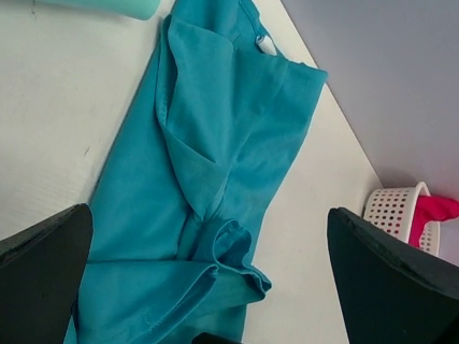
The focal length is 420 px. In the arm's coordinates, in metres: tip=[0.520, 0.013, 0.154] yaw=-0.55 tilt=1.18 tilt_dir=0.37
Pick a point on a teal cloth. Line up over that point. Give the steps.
Teal cloth: pixel (211, 135)
Going straight down, the gripper lands at: (7, 186)
Error right in the image ~ 0.128 m
Error up in the image ~ 0.029 m
Image right, in the arm's axes = (cos(yaw), sin(yaw)) = (cos(-0.55), sin(-0.55)) = (0.853, -0.523)
Image up, in the arm's axes = (-sin(yaw), cos(yaw)) = (0.523, 0.853)
Move = error right * image right + error up * image up = 0.128 * (0.853, -0.523) + 0.029 * (0.523, 0.853) = (0.124, -0.042) m
New position = tip + move = (0.520, 0.013) + (0.124, -0.042) = (0.644, -0.029) m
Length of the move = sqrt(0.124**2 + (-0.042)**2) = 0.131 m
Lined up before moving (within 0.02 m)? 0.131 >= 0.02, so no
